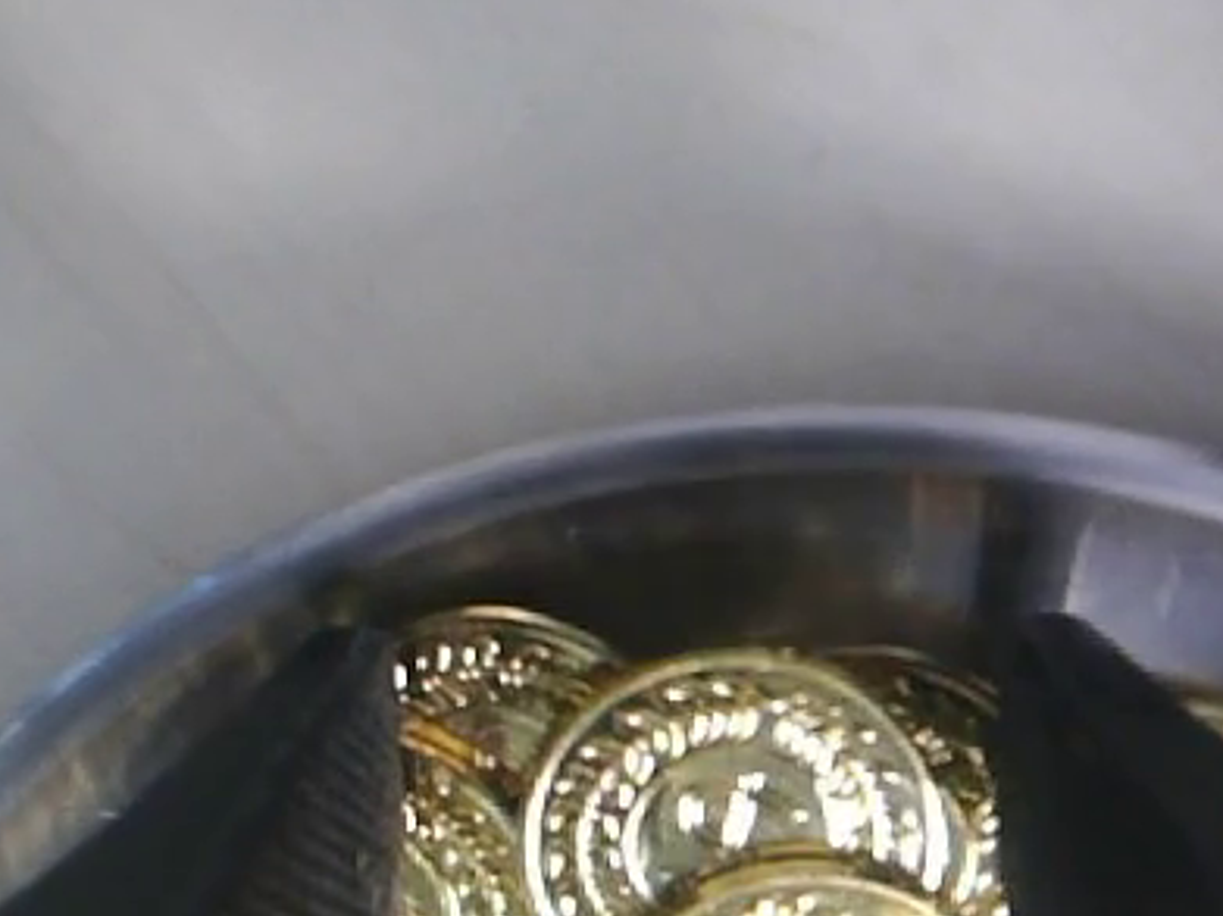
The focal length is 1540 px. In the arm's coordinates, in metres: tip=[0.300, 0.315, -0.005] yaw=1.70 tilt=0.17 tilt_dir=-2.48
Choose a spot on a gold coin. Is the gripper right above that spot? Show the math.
Gold coin: at (720, 789)
Where the gripper would land: (703, 742)
Gap right in the image ~ 0.001 m
Gap up in the image ~ -0.004 m
Image right, in the arm's axes = (cos(yaw), sin(yaw)) = (cos(1.70), sin(1.70)) = (-0.129, 0.992)
Image up, in the arm's axes = (-sin(yaw), cos(yaw)) = (-0.992, -0.129)
Move = gap right * image right + gap up * image up = 0.001 * (-0.129, 0.992) + (-0.004) * (-0.992, -0.129) = (0.004, 0.002) m
New position = tip + move = (0.300, 0.315) + (0.004, 0.002) = (0.304, 0.317) m
Distance to move = sqrt(0.004**2 + 0.002**2) = 0.004 m
Lined up (within 0.02 m)? 0.004 < 0.02, so yes
